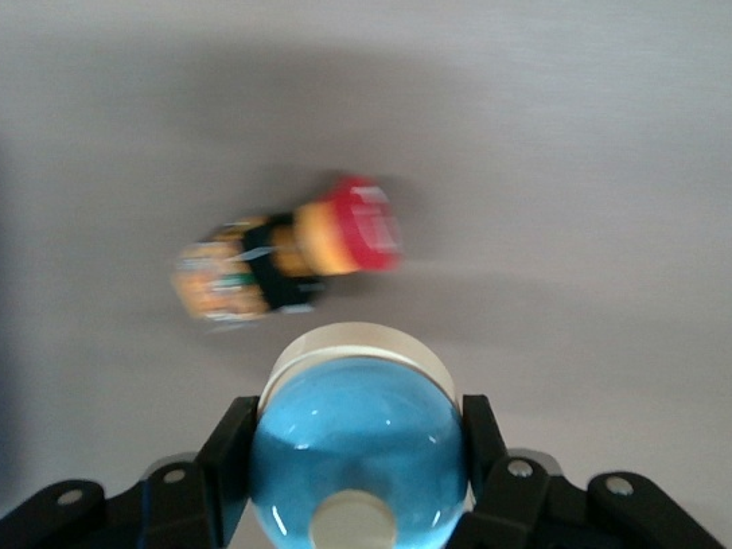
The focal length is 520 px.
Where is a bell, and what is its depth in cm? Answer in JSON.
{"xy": [358, 450], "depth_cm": 11.7}
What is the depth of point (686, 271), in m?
0.22
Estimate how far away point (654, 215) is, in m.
0.21
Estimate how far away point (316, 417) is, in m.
0.12
